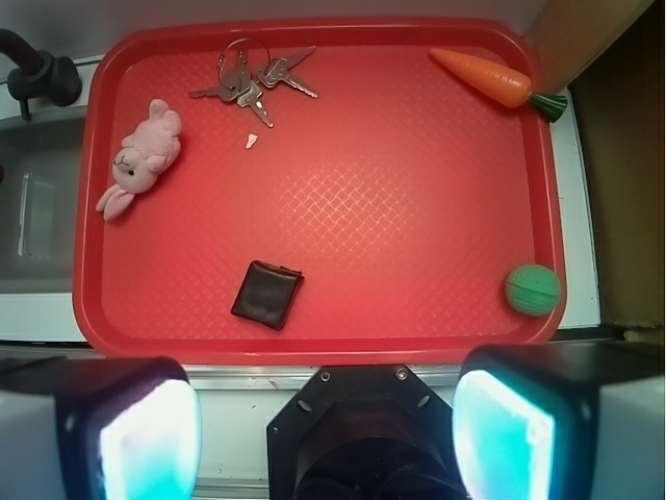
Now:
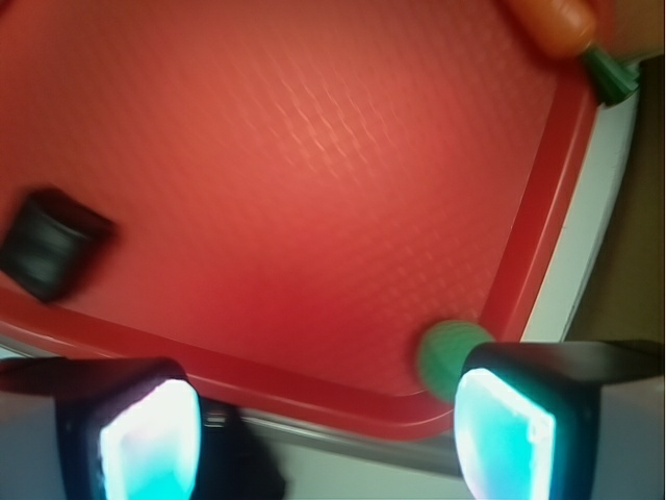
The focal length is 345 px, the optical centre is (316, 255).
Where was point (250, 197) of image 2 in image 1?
[373, 236]
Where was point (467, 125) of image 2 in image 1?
[480, 159]
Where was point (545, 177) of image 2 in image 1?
[536, 171]
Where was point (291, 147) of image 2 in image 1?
[387, 202]
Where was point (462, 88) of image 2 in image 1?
[469, 141]
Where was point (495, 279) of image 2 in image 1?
[534, 239]
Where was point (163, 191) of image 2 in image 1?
[323, 247]
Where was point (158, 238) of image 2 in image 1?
[327, 275]
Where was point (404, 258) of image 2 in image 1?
[474, 244]
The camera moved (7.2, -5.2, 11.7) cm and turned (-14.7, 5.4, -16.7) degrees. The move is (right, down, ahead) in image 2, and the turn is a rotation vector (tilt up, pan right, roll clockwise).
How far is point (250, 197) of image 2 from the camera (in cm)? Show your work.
Match in image 1: (373, 236)
Lens distortion: small
With the camera's turn undone = (373, 236) rotated by (14.7, -5.4, 16.7) degrees = (358, 159)
Parallax in x = 358 - 250 = 108 px
Pixels from centre = 358 - 316 = 42 px
Depth = (focal length * move right - pixels from centre * move ahead) / parallax = (345 * 7.2 - 42 * 11.7) / 108 = (2484 - 491.4) / 108 = 1992.6 / 108 = 18.4 cm
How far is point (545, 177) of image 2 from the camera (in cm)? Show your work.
Match in image 1: (536, 171)
Lens distortion: too large to triangulate
Depth by eye ≈ 17.7 cm
